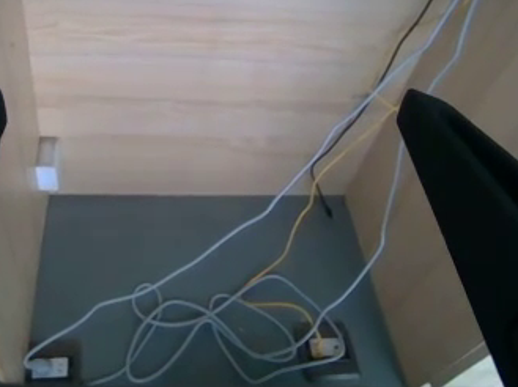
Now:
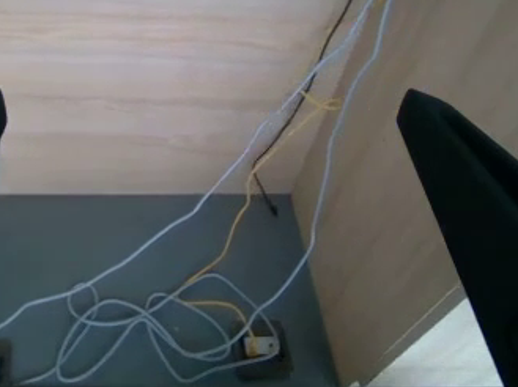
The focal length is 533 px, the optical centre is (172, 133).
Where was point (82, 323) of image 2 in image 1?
[148, 323]
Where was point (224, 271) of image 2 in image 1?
[285, 272]
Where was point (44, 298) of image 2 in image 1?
[109, 299]
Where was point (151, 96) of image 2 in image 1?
[219, 98]
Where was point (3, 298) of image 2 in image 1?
[68, 299]
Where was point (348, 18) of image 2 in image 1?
[423, 20]
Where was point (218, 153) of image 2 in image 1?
[277, 154]
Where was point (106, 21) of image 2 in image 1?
[183, 23]
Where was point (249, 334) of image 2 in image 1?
[316, 335]
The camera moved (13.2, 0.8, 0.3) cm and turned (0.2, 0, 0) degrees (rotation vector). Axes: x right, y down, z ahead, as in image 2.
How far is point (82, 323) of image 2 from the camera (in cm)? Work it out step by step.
Same point in image 1: (148, 323)
Lens distortion: small
With the camera's turn undone = (148, 323) rotated by (-0.2, 0, 0) degrees = (148, 325)
Disparity in x = 148 − 82 = 66 px
Pixels from centre = 148 − 172 = -24 px
Depth = (focal length × move right − pixels from centre × move ahead) ÷ disparity = (533 × 13.2 − (-24) × 0.3) ÷ 66 = (7035.6 − (-7.2)) ÷ 66 = 7042.8 ÷ 66 = 106.7 cm
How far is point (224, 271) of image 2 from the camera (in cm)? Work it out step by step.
Same point in image 1: (285, 272)
Lens distortion: small
With the camera's turn undone = (285, 272) rotated by (-0.2, 0, 0) degrees = (285, 274)
Disparity in x = 285 − 224 = 61 px
Pixels from centre = 285 − 172 = 113 px
Depth = (focal length × move right − pixels from centre × move ahead) ÷ disparity = (533 × 13.2 − 113 × 0.3) ÷ 61 = (7035.6 − 33.9) ÷ 61 = 7001.7 ÷ 61 = 114.8 cm
